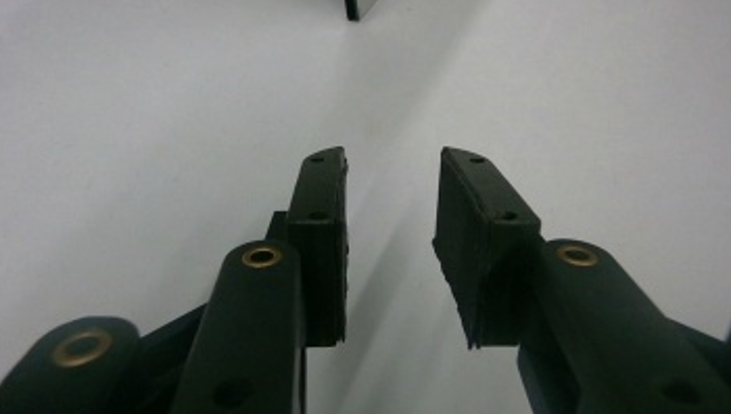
Question: How far back from the lens is the spot at column 560, row 40? No need to be exact. Tell me briefly.
Answer: The depth of the spot at column 560, row 40 is 0.18 m.

Question: How far back from the lens is the spot at column 222, row 337? No need to be exact. Tell me briefly.
Answer: The depth of the spot at column 222, row 337 is 0.06 m.

Question: How far back from the lens is the spot at column 214, row 124? No need to be exact. Tell me briefly.
Answer: The depth of the spot at column 214, row 124 is 0.15 m.

